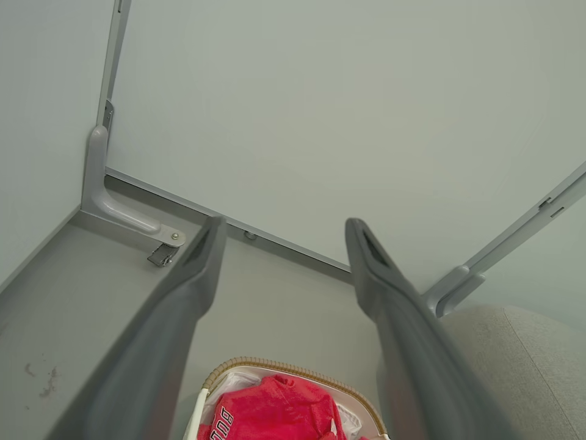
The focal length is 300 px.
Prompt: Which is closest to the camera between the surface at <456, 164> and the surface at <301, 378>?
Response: the surface at <301, 378>

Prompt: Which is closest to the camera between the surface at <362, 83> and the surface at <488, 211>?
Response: the surface at <362, 83>

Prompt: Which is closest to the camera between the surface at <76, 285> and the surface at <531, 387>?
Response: the surface at <531, 387>

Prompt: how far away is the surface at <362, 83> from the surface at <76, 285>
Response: ~652 mm

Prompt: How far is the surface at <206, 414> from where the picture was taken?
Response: ~395 mm

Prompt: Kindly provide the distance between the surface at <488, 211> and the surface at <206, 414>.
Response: ~741 mm

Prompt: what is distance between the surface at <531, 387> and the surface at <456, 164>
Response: ~429 mm

